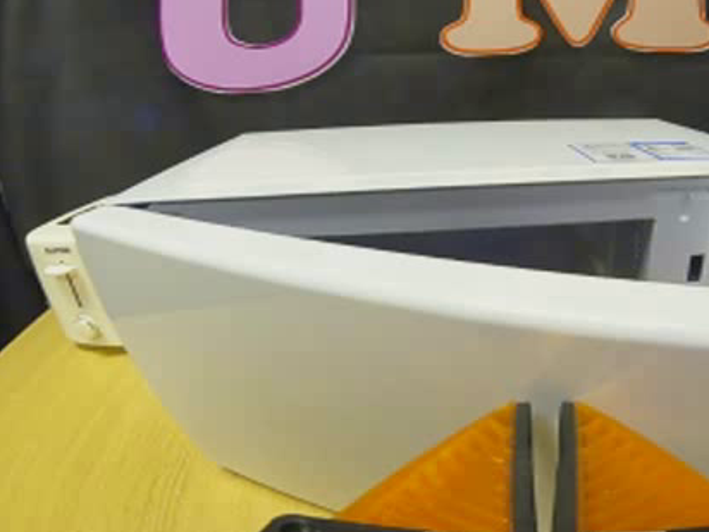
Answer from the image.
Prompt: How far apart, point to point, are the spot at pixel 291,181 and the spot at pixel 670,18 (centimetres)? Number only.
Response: 54.0

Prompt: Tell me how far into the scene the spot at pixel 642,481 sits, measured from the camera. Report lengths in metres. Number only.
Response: 0.097

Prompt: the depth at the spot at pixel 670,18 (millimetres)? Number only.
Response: 507

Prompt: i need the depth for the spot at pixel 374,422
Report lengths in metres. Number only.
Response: 0.202

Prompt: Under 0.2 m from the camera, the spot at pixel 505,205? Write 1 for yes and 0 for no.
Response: 0

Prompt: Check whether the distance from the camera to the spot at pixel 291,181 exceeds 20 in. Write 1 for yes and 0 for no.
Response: 0

